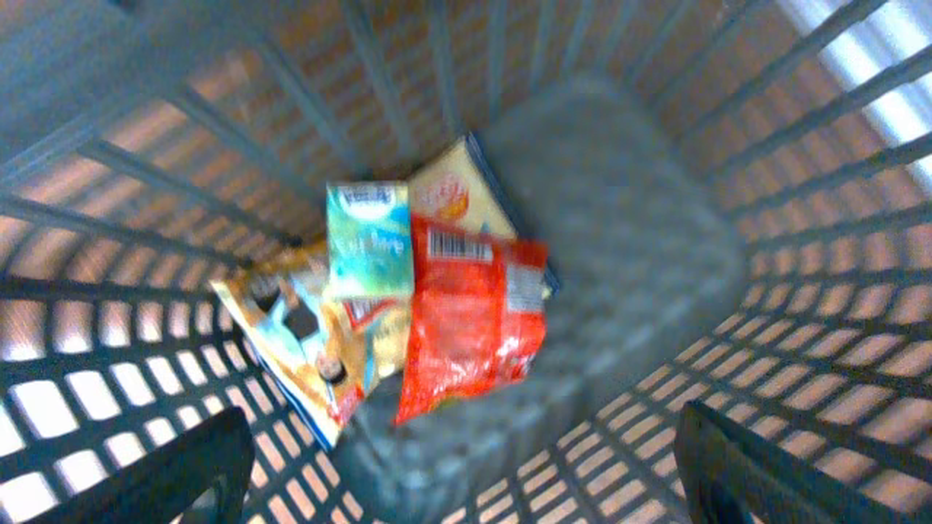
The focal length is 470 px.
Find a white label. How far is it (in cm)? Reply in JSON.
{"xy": [522, 277], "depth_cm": 32.3}
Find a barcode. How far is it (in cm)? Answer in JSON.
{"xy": [452, 246], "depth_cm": 31.2}
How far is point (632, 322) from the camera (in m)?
0.374
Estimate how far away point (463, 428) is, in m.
0.369
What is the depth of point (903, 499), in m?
0.165
